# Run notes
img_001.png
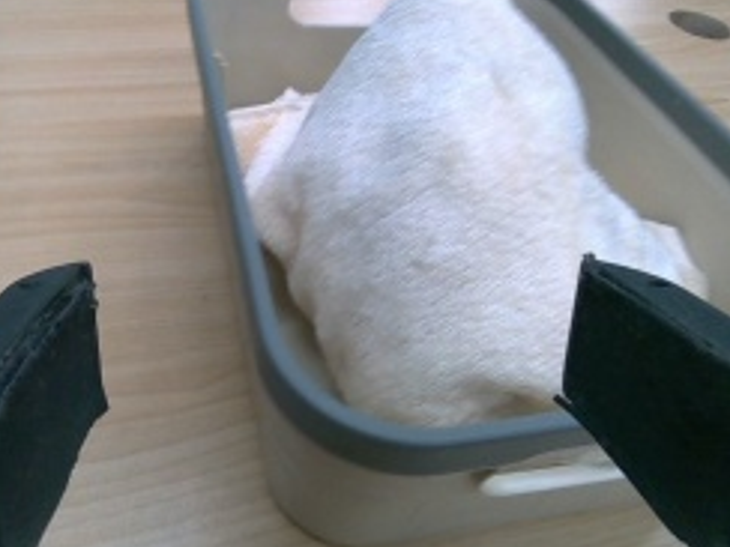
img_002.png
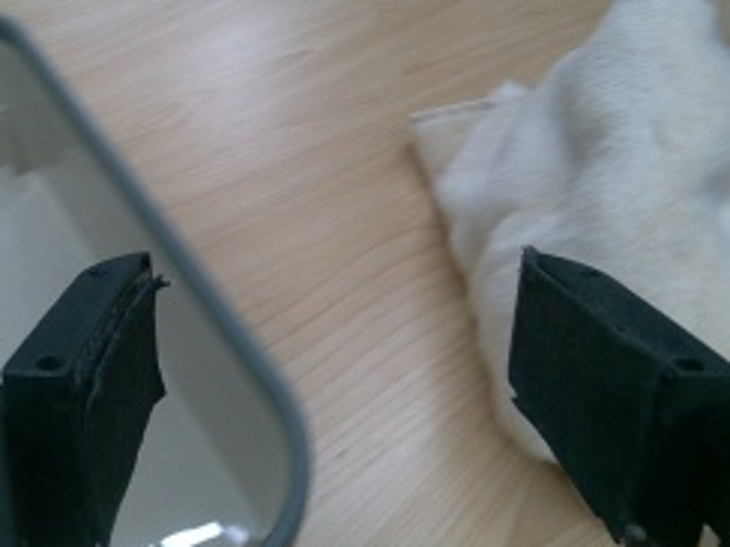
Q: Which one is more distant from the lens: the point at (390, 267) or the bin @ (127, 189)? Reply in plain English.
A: The point at (390, 267) is deeper.
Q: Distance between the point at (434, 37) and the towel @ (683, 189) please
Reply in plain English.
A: About 10.2 in, straight-line.
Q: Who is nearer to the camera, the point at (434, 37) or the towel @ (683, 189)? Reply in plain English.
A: That would be the towel @ (683, 189).
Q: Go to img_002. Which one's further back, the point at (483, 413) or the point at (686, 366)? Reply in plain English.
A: The point at (483, 413), I'd say.
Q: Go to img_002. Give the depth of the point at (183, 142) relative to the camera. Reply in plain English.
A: Roughly 13.8 in from the viewpoint.
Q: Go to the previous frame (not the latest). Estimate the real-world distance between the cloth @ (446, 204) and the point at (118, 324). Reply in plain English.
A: Estimated: 5.8 in.
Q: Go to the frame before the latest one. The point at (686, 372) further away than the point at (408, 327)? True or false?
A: false
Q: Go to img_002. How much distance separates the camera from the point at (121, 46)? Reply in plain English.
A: 15.6 in.
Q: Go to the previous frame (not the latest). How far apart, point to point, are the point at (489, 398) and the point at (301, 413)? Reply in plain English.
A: About 2.1 in.
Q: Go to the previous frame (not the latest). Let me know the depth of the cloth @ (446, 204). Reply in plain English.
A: Approximately 7.3 in.
